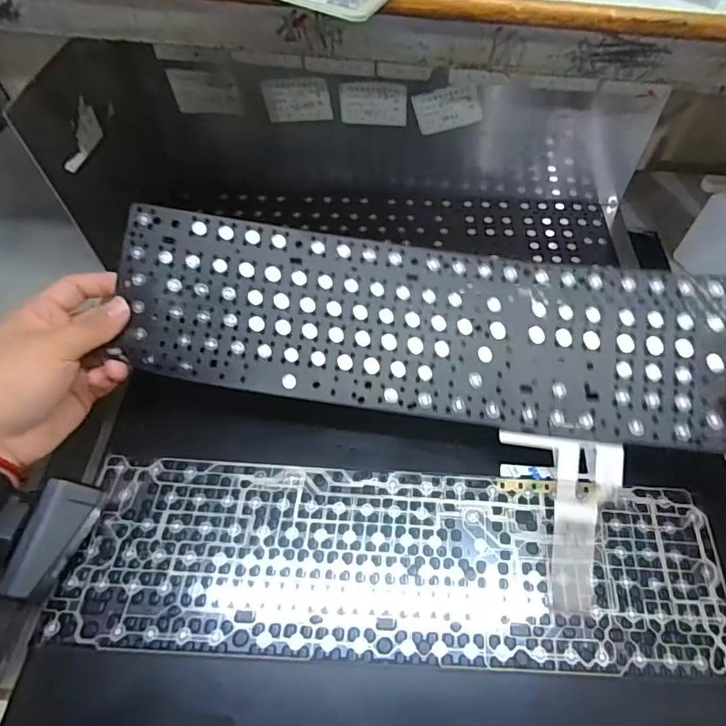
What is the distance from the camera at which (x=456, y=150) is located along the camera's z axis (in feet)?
1.86

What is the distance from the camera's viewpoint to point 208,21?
28.3 centimetres

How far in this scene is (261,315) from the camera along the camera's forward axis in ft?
1.25

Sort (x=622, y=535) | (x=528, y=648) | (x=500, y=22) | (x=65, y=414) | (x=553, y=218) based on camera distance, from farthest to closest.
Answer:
(x=553, y=218) → (x=65, y=414) → (x=622, y=535) → (x=528, y=648) → (x=500, y=22)

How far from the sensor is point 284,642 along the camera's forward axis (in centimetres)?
31.4

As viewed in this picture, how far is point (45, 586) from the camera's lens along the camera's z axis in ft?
1.10

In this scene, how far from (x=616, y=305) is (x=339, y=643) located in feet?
0.93

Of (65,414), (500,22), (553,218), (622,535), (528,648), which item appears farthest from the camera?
(553,218)

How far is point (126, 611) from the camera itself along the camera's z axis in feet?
1.09

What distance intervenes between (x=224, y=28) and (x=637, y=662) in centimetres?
43.0

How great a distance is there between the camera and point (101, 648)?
321mm

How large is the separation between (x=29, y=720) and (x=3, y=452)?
0.487 feet

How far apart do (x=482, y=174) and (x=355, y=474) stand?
37.6 centimetres

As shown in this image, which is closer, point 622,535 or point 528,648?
point 528,648

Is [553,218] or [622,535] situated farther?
[553,218]

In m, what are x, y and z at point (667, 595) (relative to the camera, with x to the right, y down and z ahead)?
(0.199, 0.151, 0.313)

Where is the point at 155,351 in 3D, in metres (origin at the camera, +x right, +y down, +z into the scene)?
(-0.141, -0.008, 0.380)

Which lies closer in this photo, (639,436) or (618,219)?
(639,436)

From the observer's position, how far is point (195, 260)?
0.39 meters

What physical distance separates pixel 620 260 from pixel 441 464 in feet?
0.95

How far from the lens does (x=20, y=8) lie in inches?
11.47

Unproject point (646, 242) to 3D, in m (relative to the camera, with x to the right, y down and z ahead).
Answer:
(0.294, -0.125, 0.498)

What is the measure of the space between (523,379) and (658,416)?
9.2cm
